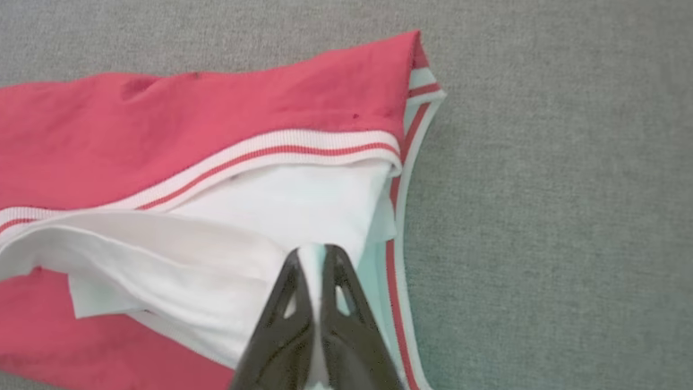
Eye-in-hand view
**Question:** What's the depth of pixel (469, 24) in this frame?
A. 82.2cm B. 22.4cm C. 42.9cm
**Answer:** B

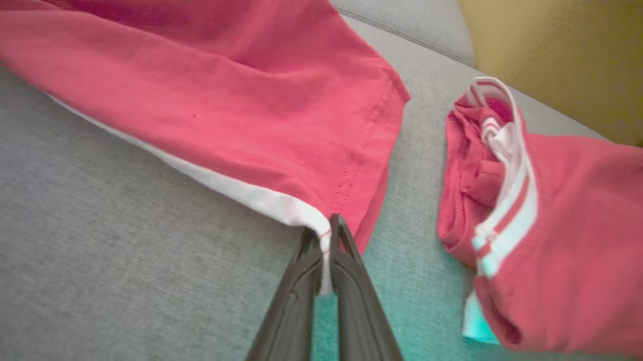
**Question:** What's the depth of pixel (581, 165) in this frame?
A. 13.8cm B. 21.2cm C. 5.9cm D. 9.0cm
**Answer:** A

